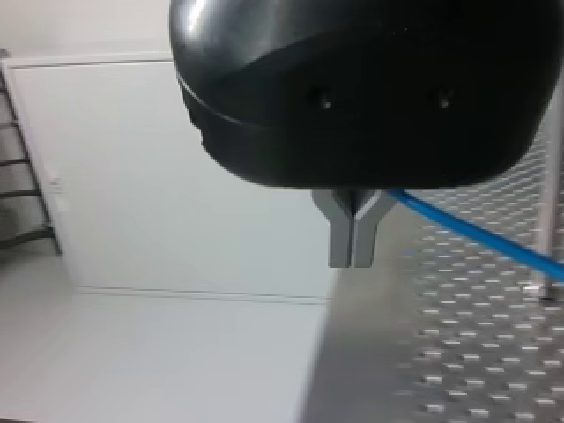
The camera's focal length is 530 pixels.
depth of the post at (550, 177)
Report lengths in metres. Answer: Depth: 0.297 metres.
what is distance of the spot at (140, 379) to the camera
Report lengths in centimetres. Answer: That's 132.6 centimetres.
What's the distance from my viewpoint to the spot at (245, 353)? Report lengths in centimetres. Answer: Roughly 137.4 centimetres from the viewpoint.
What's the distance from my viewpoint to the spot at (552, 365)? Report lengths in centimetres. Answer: Around 26.9 centimetres.
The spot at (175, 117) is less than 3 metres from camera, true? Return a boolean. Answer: true
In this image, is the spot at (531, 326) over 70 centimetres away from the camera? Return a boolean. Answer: false
